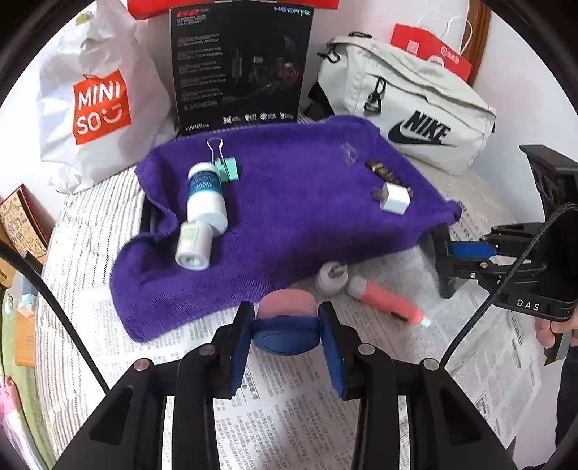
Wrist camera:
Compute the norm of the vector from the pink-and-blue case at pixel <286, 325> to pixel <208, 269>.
Straight line: 0.072 m.
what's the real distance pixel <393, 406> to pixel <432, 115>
My estimate is 0.416 m.
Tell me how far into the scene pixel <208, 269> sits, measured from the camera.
Maybe 0.145 m.
